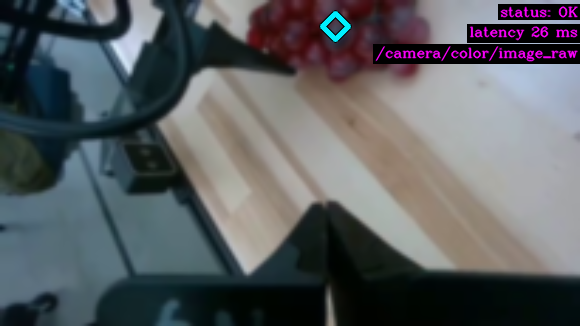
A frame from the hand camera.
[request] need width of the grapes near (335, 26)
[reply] 2.0cm
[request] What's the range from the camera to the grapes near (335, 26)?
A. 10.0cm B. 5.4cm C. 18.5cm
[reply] C
